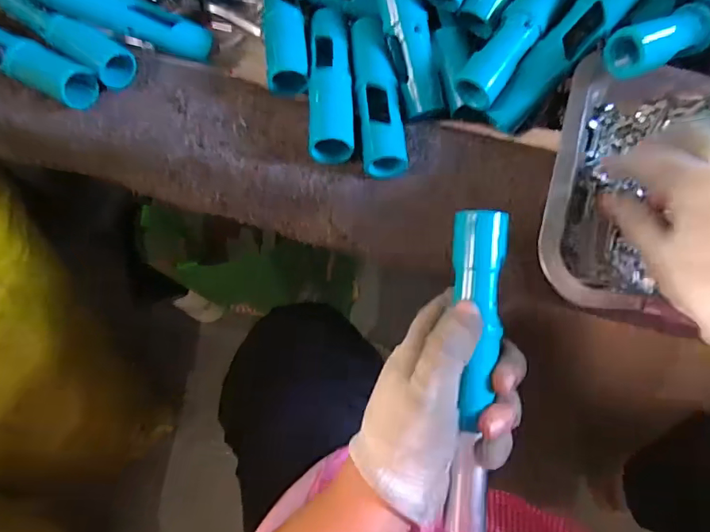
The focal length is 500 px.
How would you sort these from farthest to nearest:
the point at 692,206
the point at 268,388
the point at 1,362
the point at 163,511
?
1. the point at 163,511
2. the point at 1,362
3. the point at 268,388
4. the point at 692,206

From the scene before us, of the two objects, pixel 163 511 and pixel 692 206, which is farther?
pixel 163 511

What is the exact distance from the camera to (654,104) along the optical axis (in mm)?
334

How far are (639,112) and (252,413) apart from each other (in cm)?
41.6

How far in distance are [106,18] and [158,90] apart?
6.6 cm

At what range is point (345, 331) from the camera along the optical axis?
552mm

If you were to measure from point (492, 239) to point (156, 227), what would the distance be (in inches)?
17.92

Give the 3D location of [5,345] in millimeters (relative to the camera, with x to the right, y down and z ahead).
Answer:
(-376, 86, 563)

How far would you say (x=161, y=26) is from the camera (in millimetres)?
395

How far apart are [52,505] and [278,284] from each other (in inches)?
17.60

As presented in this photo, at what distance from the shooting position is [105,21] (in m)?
0.39

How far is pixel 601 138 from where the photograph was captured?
332 mm

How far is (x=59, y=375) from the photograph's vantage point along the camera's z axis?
667 mm

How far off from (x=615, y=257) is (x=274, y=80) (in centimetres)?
26.3

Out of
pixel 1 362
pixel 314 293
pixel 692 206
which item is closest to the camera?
pixel 692 206

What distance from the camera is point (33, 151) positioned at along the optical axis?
0.40 meters

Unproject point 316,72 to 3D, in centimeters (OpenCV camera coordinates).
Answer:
(-2.7, -13.7, 35.5)

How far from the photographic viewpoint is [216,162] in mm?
356

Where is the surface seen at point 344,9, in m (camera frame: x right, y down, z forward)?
(-0.007, -0.190, 0.368)

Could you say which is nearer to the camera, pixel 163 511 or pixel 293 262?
pixel 293 262

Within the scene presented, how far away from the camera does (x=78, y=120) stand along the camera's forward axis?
37.9cm

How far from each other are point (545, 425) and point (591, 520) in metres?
0.20
